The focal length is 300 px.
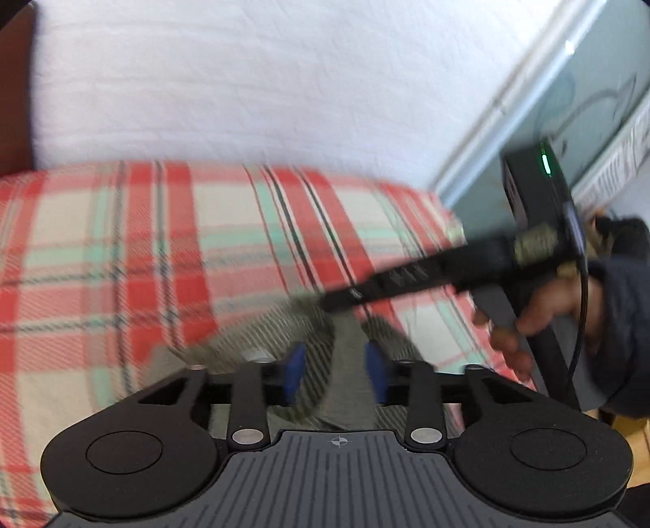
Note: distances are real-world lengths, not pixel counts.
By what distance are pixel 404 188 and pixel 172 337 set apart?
18.79 inches

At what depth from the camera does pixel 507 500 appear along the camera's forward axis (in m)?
0.037

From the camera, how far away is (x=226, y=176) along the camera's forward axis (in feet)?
1.219

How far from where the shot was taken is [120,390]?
0.184 meters

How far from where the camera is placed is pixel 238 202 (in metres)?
0.352

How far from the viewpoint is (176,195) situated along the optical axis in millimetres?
317

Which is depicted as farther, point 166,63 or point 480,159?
point 480,159

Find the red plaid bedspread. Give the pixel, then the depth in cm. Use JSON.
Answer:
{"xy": [121, 252], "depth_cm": 24.9}

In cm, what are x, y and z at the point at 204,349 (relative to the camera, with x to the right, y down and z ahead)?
(-10.6, 6.0, 22.4)

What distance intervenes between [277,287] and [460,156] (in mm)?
557

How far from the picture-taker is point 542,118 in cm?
58.8

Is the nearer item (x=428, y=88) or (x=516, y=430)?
(x=516, y=430)

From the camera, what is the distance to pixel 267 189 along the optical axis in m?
0.386

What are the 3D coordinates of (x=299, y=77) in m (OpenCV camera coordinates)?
(-0.053, -0.283, 0.366)

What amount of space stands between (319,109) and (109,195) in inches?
12.92

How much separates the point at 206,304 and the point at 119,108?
0.295 metres

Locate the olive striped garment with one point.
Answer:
(260, 337)

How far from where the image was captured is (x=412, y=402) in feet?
0.244

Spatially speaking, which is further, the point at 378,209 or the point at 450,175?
the point at 450,175
